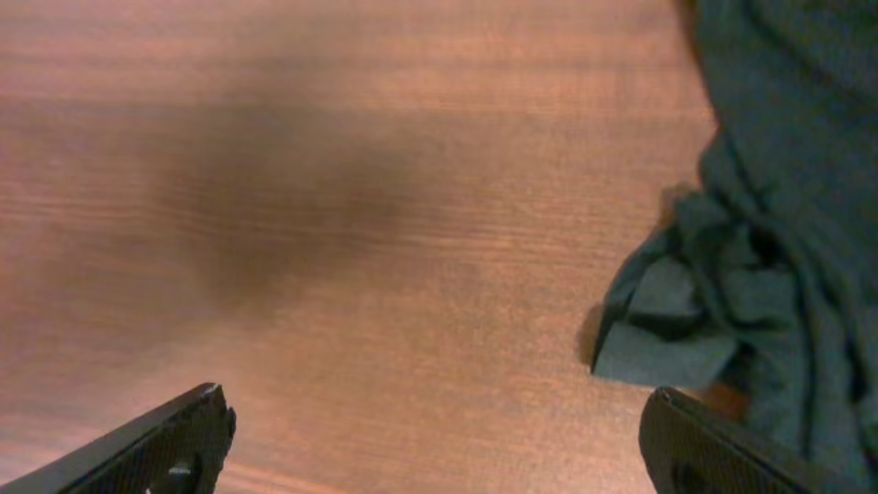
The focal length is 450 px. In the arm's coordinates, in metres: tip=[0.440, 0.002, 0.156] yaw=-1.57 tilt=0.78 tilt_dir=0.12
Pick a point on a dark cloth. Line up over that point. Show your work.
Dark cloth: at (742, 297)
Spot straight below the gripper: (468, 408)
Error right in the picture ≈ 0.135 m
Error up in the picture ≈ 0.052 m
Picture right, in the arm's axes = (cos(yaw), sin(yaw)) = (cos(-1.57), sin(-1.57)) = (0.001, -1.000)
Picture up, in the arm's axes = (-sin(yaw), cos(yaw)) = (1.000, 0.001)
Move = error right · picture right + error up · picture up = 0.135 · (0.001, -1.000) + 0.052 · (1.000, 0.001) = (0.052, -0.135) m
Target = tip + move = (0.440, 0.002) + (0.052, -0.135) = (0.492, -0.133) m
Length of the move = √(0.052² + (-0.135)²) = 0.145 m
Lined up already (within 0.02 m)? 0.145 ≥ 0.02, so no
